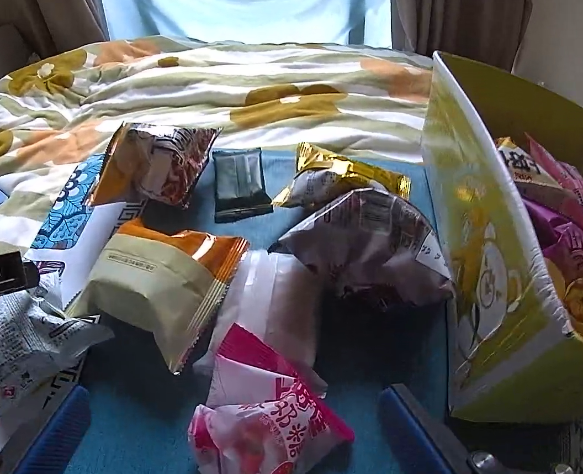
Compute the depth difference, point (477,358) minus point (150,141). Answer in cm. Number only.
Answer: -9.7
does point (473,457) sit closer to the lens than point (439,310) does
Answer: Yes
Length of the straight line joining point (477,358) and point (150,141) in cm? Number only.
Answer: 28.2
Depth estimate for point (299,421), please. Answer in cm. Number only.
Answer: 15.4
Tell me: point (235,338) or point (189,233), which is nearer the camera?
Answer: point (235,338)
